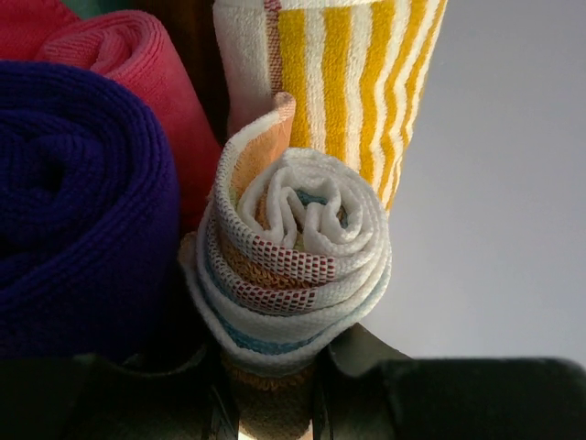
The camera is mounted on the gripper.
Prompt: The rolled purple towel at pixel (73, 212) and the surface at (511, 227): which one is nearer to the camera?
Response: The rolled purple towel at pixel (73, 212) is nearer.

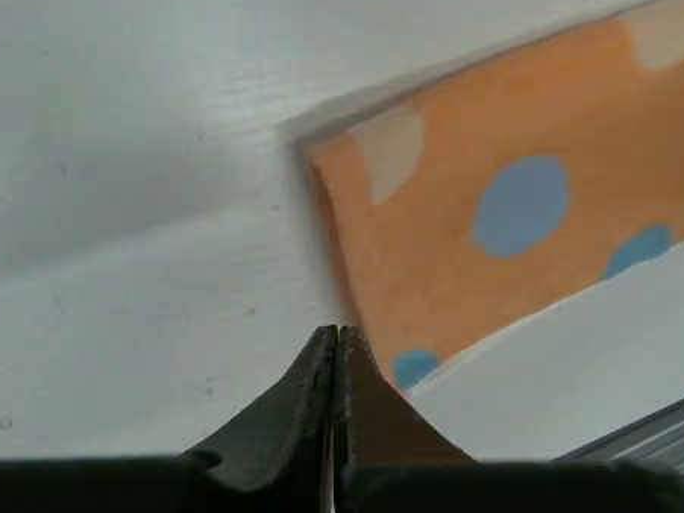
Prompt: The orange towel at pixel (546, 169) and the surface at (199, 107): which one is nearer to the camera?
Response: The surface at (199, 107) is nearer.

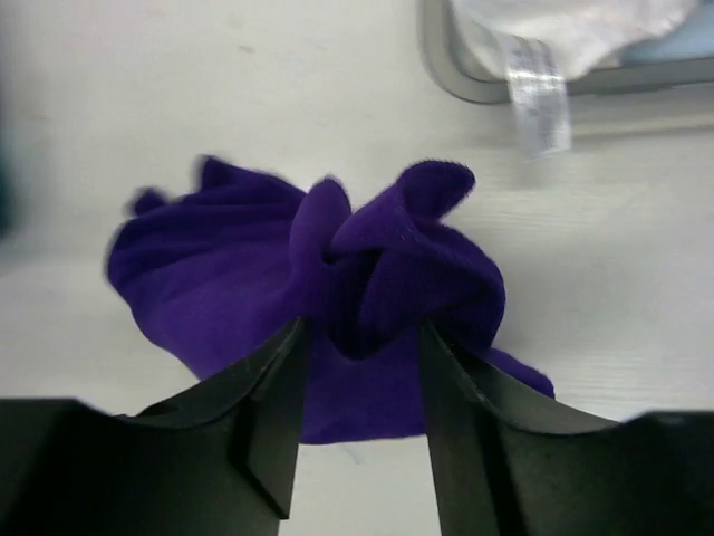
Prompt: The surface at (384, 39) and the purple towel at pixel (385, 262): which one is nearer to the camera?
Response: The purple towel at pixel (385, 262) is nearer.

